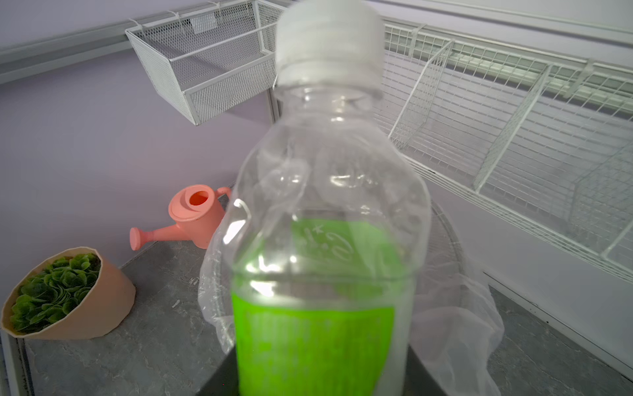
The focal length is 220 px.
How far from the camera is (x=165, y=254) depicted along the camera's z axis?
1.765 feet

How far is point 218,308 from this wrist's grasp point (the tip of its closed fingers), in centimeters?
14.9

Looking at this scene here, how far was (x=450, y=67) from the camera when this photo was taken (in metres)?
0.336

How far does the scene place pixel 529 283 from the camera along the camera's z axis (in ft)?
1.488

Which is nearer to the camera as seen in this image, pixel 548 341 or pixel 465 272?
pixel 465 272

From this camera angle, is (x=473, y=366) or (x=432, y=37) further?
(x=432, y=37)

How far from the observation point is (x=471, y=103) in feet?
1.143

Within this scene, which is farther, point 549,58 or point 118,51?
point 118,51

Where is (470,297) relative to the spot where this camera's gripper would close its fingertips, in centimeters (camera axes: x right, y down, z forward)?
(13.6, 3.9, 10.4)

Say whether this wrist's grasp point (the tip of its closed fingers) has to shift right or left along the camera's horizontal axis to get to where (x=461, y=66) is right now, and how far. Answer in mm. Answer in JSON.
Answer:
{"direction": "right", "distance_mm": 207}

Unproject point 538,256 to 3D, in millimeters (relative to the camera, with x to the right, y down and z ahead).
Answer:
(407, 116, 413)

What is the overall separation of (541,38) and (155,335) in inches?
29.43

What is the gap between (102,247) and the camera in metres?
0.510

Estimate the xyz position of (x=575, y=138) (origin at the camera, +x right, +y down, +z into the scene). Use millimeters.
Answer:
(334, -64, 290)

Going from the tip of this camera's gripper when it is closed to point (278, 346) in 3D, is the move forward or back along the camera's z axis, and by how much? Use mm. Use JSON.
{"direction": "back", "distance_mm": 47}

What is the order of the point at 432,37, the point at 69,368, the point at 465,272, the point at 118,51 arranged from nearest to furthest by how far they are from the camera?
the point at 465,272
the point at 432,37
the point at 118,51
the point at 69,368

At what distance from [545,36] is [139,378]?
30.31 inches

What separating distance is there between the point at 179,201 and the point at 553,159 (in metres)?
0.659

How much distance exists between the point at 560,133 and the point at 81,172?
2.572ft

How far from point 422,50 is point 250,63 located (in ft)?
0.937

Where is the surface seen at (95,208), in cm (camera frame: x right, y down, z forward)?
(-47.1, 3.6, 46.7)

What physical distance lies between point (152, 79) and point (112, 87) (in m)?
0.067

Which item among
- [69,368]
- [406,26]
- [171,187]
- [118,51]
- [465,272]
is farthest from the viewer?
[171,187]

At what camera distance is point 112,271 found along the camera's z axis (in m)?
0.420

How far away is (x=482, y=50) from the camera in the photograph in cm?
29.6

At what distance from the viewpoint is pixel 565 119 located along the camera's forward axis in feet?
0.937

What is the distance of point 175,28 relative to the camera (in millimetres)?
406
